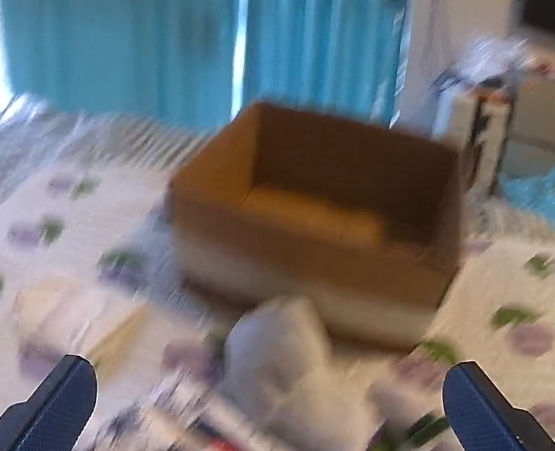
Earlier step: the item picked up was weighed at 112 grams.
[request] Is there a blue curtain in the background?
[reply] Yes, there is.
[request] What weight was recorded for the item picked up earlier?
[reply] 112 grams
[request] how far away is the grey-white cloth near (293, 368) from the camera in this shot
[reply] Around 24.2cm.
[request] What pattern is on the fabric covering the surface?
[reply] It has a floral pattern with purplish flowers and green leaves on a pale background.
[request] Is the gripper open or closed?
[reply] The gripper is open.
